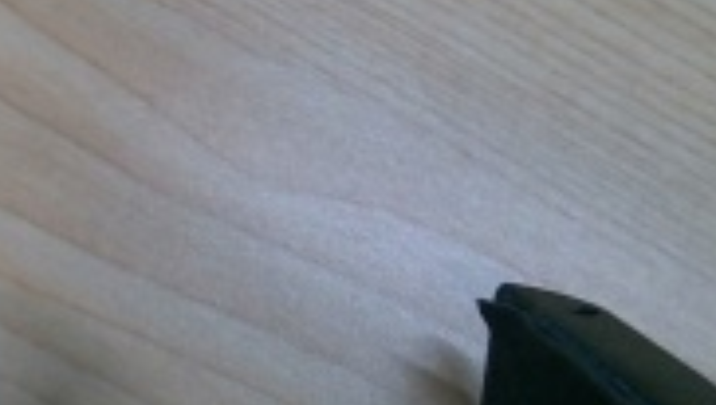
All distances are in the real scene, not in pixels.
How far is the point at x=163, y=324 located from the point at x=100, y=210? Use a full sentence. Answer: The direct distance between the point at x=163, y=324 and the point at x=100, y=210 works out to 0.018 meters.
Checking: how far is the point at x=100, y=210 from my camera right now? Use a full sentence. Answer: Measured from the camera, the point at x=100, y=210 is 0.113 meters away.
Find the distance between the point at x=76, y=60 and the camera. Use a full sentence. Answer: The point at x=76, y=60 is at a depth of 0.121 meters.
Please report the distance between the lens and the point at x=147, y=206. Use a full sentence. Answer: Measured from the camera, the point at x=147, y=206 is 0.114 meters away.
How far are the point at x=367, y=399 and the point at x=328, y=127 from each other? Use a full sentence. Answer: The point at x=328, y=127 lies at a distance from the point at x=367, y=399 of about 0.038 meters.
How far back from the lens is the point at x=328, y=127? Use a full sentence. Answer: The z-distance from the camera to the point at x=328, y=127 is 0.124 meters.
